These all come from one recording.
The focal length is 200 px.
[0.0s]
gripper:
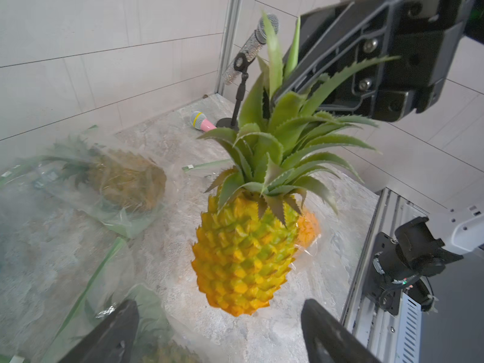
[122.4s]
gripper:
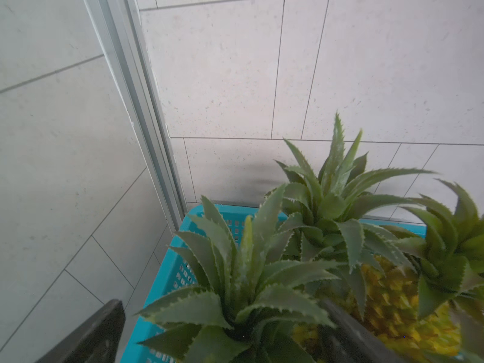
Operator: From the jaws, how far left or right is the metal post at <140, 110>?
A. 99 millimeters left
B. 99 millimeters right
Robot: A
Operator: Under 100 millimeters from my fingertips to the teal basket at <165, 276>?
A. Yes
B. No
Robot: B
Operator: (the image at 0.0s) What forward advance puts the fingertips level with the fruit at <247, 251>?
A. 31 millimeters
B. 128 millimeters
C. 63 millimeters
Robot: C
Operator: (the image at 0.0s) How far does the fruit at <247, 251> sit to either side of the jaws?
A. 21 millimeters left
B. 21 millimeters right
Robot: B
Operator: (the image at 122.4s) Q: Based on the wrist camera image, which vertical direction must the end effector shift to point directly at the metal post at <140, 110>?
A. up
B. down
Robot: A
